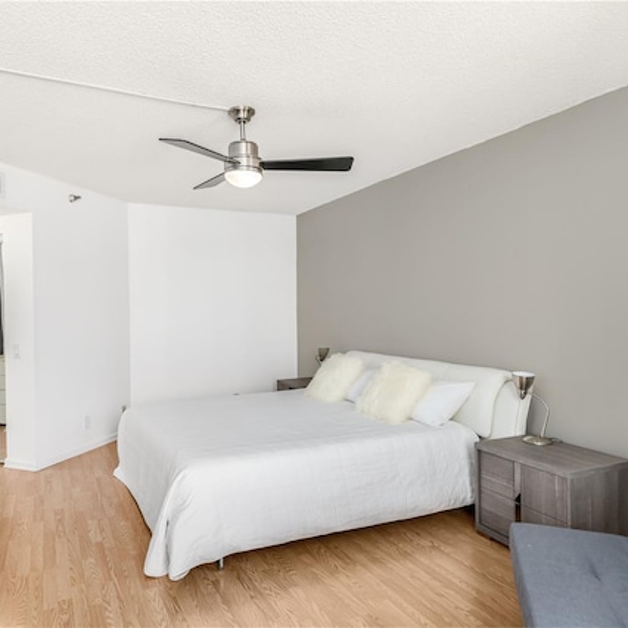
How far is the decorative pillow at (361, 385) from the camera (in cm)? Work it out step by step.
Endpoints: (372, 367), (349, 402)
True span ~ 33.5 cm
Span in the image = sqrt((372 - 349)**2 + (402 - 367)**2) = 42 px
Focal length ~ 470 px
Distance = focal length * true span / span in the image = 470 * 33.5 / 42 = 374.9 cm
